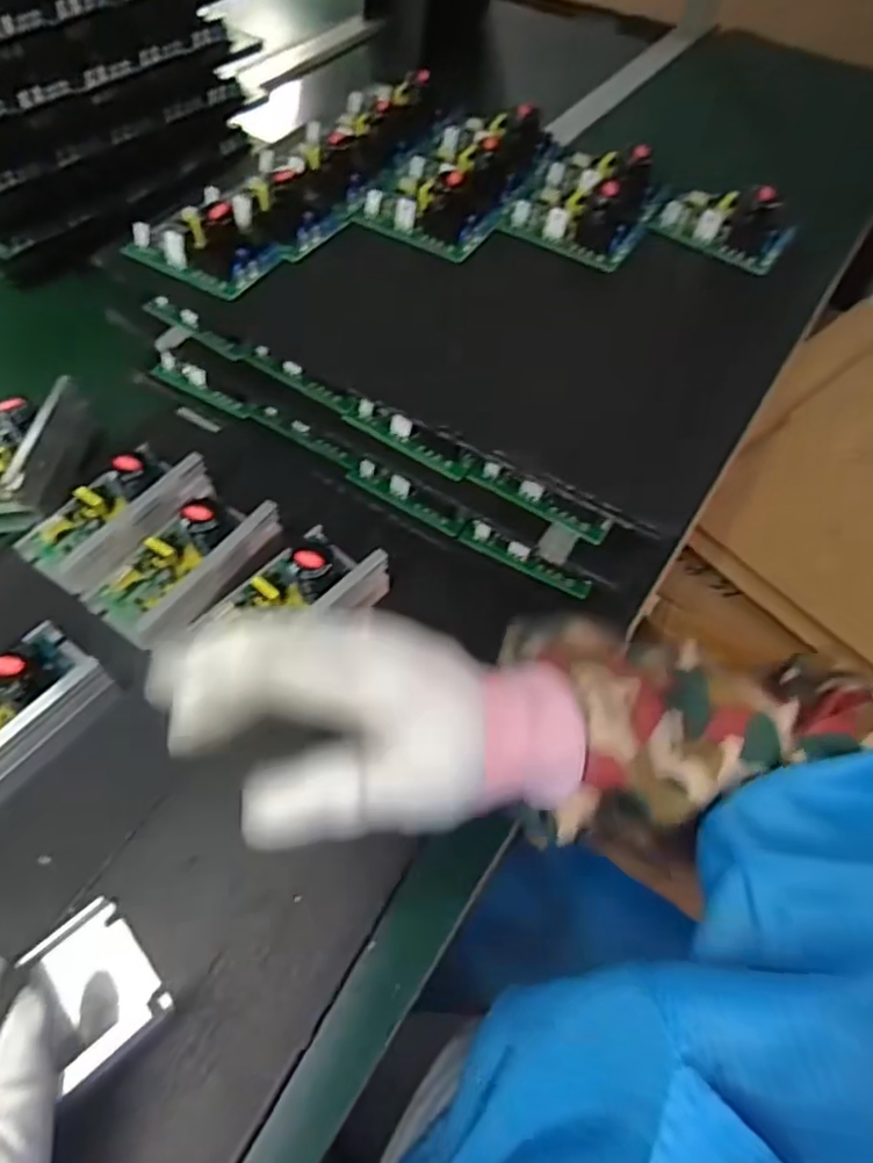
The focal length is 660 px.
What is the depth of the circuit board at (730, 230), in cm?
56.5
